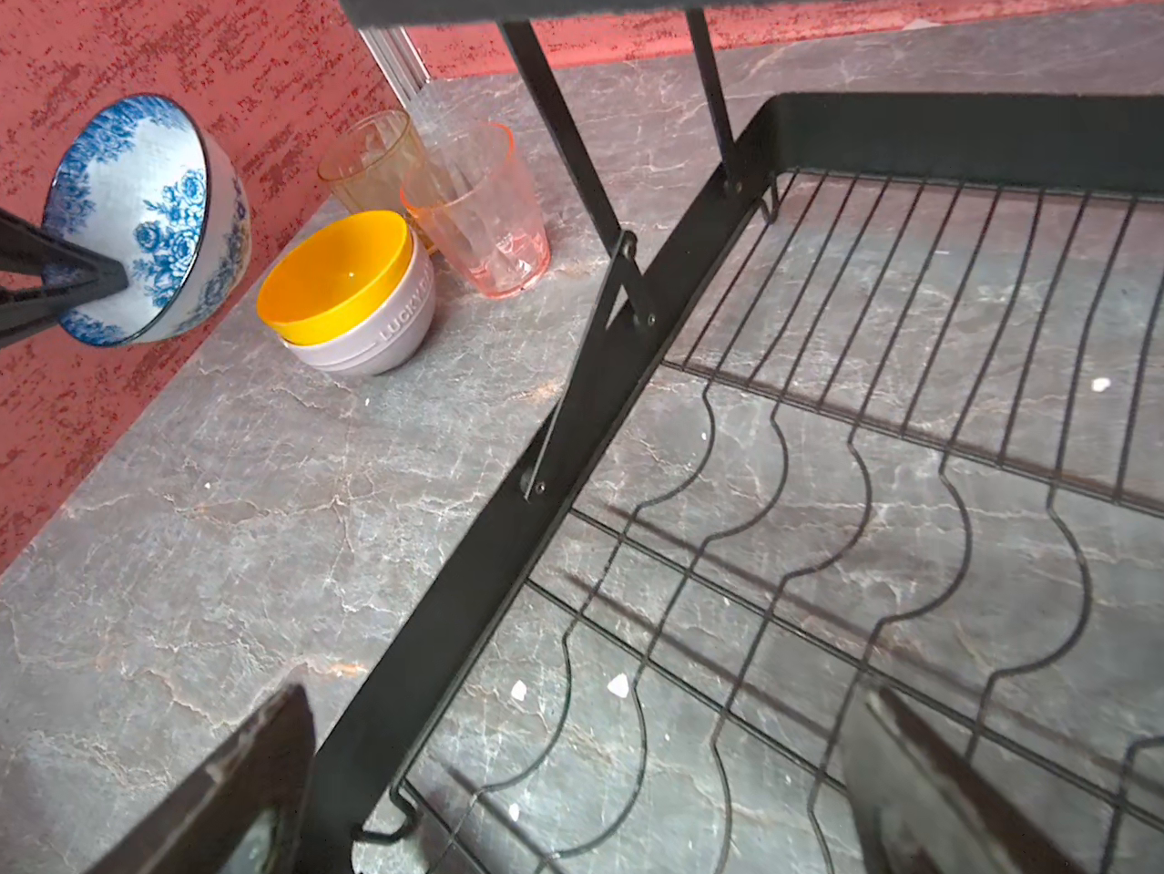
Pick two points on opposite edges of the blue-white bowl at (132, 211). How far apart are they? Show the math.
Actual size ≈ 11.7 cm
Opposite edges: (124, 98), (167, 339)
Apparent size = √((167 − 124)² + (339 − 98)²) = 245 px
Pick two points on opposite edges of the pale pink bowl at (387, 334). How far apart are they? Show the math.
Actual size ≈ 9.1 cm
Opposite edges: (318, 369), (435, 286)
Apparent size = √((435 − 318)² + (369 − 286)²) = 143 px
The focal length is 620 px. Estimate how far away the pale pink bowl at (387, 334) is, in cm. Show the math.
Depth = focal length × actual size / apparent size = 620 × 9.1 / 143 = 39.5 cm
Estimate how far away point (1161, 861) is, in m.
0.181
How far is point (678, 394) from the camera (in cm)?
33.9
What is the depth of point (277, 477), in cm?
43.4
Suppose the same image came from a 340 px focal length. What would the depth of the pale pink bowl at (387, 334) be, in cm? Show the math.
Depth = focal length × actual size / apparent size = 340 × 9.1 / 143 = 21.6 cm
